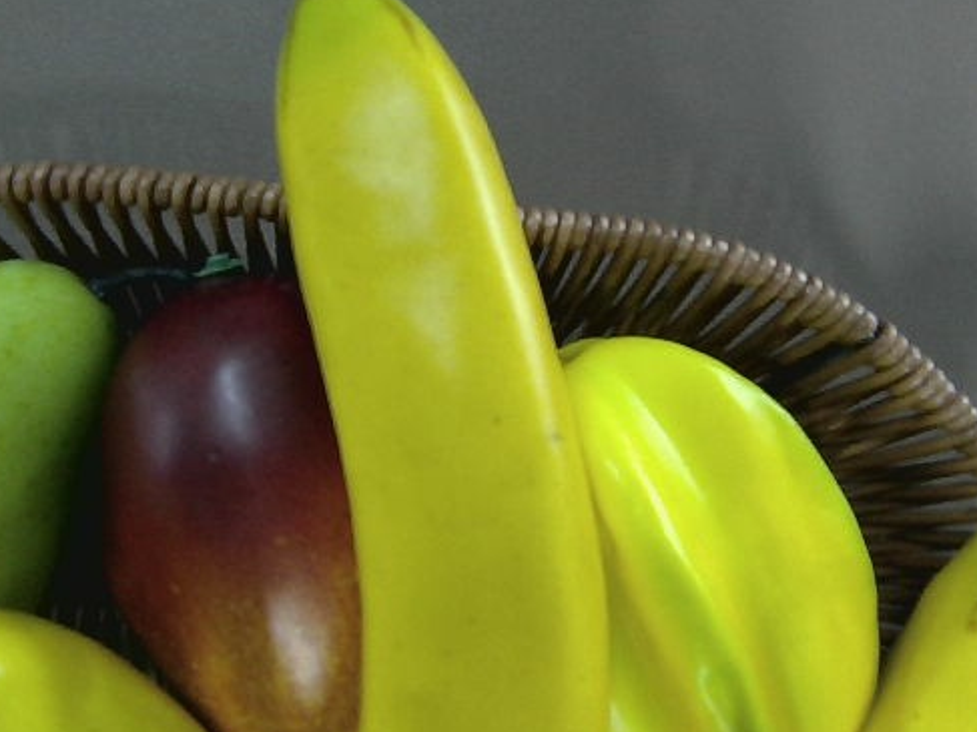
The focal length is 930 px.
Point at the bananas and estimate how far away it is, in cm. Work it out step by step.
Pixel: (424, 462)
Edge pixels: (331, 410), (564, 389)
Apparent size = √((564 − 331)² + (410 − 389)²) = 234 px
True size ≈ 3.4 cm
Depth = focal length × true size / apparent size = 930 × 3.4 / 234 = 13.5 cm
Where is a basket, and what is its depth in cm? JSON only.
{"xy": [747, 289], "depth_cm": 17.3}
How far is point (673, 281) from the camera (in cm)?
17.5
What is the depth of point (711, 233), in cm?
21.3
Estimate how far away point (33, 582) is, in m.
0.17
